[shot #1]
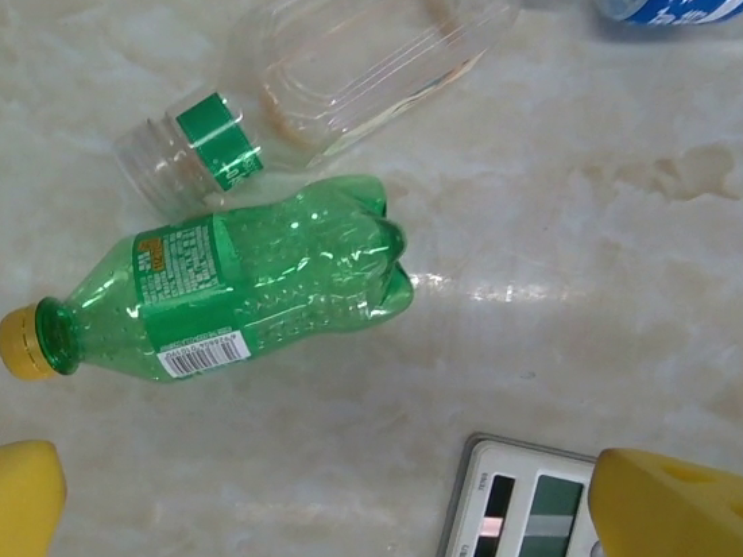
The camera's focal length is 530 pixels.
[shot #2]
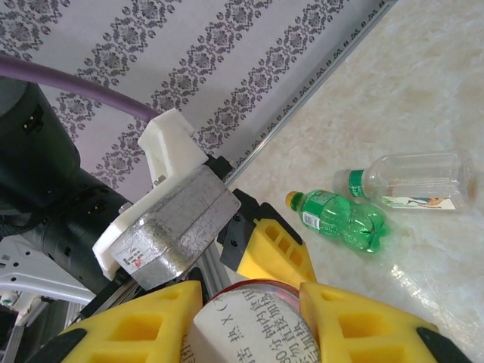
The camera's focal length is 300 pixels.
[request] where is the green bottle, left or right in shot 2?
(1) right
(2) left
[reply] (1) right
